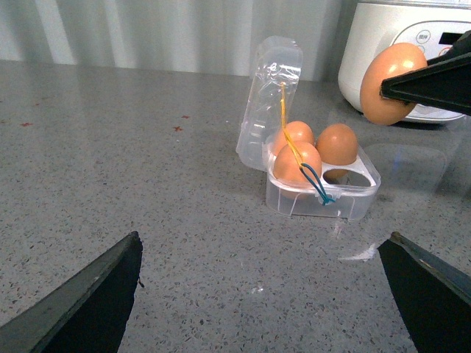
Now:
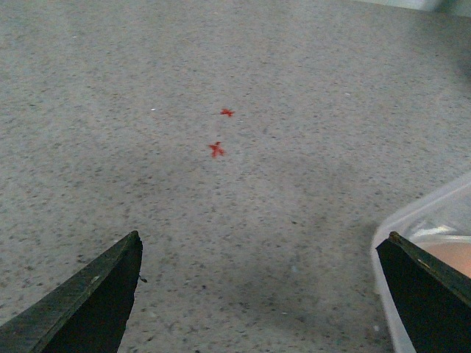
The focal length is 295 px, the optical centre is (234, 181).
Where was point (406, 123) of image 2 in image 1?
[294, 120]
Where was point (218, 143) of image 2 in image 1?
[178, 127]
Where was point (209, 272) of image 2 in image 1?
[169, 165]
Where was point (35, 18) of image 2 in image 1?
[69, 86]
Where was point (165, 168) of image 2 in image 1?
[147, 135]
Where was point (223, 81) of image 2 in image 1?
[184, 107]
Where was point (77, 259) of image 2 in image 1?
[96, 162]
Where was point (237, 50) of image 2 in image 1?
[194, 96]
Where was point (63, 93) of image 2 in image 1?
[87, 111]
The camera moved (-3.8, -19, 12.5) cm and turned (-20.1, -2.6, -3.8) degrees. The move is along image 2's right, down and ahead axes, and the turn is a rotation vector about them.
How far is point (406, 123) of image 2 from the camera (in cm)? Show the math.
In image 1: (294, 120)
Lens distortion: small
With the camera's turn undone = (294, 120) rotated by (20.1, 2.6, 3.8) degrees = (327, 2)
Parallax in y = 2 - 123 = -121 px
Pixels from centre = 2 - 181 = -179 px
Depth = (focal length * move down - pixels from centre * move ahead) / parallax = (295 * (-19) - (-179) * 12.5) / (-121) = (-5605 - (-2237.5)) / (-121) = -3367.5 / (-121) = 27.8 cm
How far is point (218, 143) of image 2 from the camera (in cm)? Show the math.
In image 1: (178, 127)
Lens distortion: small
With the camera's turn undone = (178, 127) rotated by (20.1, 2.6, 3.8) degrees = (193, 5)
Parallax in y = 5 - 143 = -138 px
Pixels from centre = 5 - 181 = -176 px
Depth = (focal length * move down - pixels from centre * move ahead) / parallax = (295 * (-19) - (-176) * 12.5) / (-138) = (-5605 - (-2200)) / (-138) = -3405 / (-138) = 24.7 cm
